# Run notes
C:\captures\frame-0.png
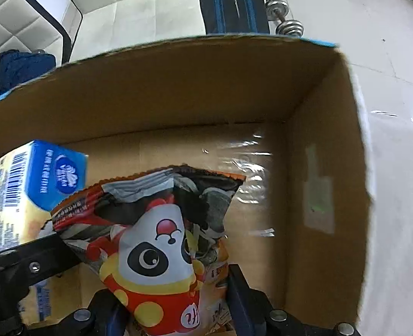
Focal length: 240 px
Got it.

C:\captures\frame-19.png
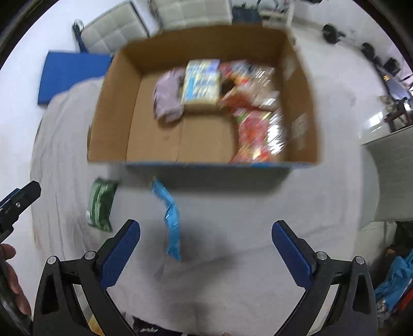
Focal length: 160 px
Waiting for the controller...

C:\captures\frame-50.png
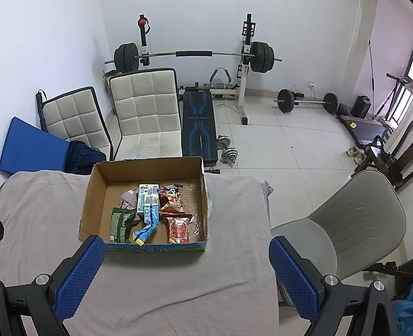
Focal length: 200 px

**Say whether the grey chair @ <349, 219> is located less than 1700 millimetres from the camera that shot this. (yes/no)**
Yes

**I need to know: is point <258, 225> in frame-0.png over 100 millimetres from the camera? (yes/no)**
Yes

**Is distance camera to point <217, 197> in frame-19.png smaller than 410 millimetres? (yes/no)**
Yes

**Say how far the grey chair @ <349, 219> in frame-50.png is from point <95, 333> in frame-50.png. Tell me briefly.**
roughly 999 millimetres

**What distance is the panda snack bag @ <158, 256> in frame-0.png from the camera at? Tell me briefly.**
68 millimetres, roughly.

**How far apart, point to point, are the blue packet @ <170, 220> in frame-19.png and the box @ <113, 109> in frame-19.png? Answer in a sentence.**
I get 228 millimetres.

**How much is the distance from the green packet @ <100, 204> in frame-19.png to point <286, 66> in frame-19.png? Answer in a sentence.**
It's about 419 millimetres.

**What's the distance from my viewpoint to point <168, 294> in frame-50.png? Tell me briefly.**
411 millimetres.

